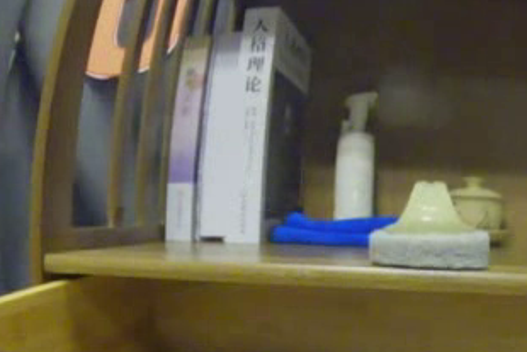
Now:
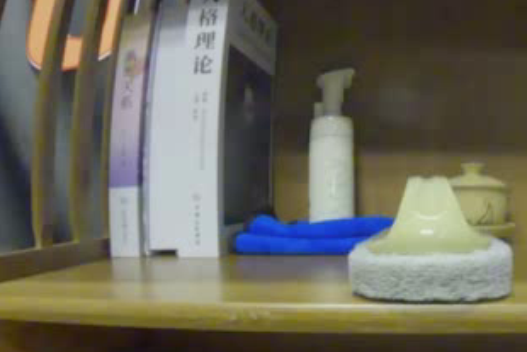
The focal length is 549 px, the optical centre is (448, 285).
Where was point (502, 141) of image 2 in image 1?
[502, 161]
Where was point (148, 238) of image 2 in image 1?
[199, 227]
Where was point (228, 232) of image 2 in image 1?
[268, 224]
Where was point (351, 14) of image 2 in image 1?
[376, 44]
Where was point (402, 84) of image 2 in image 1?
[417, 107]
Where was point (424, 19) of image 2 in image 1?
[439, 51]
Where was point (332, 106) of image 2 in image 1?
[357, 124]
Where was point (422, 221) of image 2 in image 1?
[423, 211]
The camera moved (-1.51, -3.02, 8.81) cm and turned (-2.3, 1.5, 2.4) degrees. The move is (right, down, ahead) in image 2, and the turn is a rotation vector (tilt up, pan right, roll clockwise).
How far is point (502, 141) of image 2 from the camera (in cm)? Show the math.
Same point in image 1: (502, 161)
Lens distortion: too large to triangulate
Depth by eye: about 55.0 cm
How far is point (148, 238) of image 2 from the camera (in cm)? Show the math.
Same point in image 1: (199, 227)
Lens distortion: too large to triangulate
Depth by eye: about 39.9 cm
